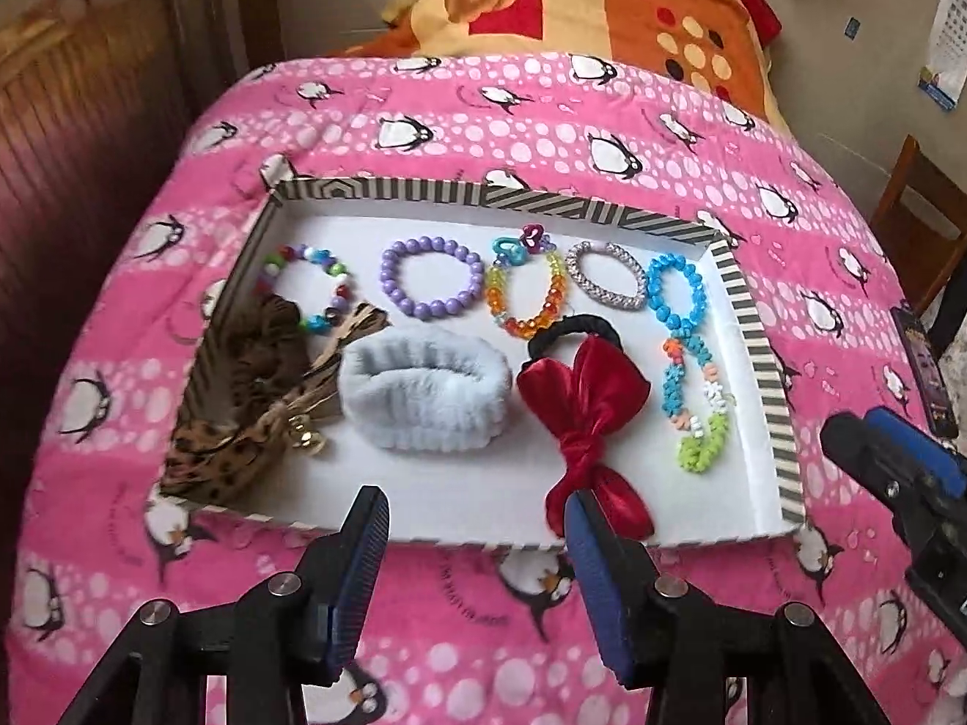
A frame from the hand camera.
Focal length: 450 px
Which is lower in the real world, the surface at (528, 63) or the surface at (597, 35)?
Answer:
The surface at (528, 63).
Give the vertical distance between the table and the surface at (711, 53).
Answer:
84 millimeters.
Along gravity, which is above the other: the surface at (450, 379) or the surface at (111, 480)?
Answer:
The surface at (450, 379).
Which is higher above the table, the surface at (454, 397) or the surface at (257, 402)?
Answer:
The surface at (454, 397).
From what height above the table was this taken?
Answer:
219 millimeters.
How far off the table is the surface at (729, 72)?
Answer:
72 millimeters.
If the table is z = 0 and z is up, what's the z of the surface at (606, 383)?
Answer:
26 millimeters.
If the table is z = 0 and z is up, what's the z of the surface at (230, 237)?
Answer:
0 millimeters.
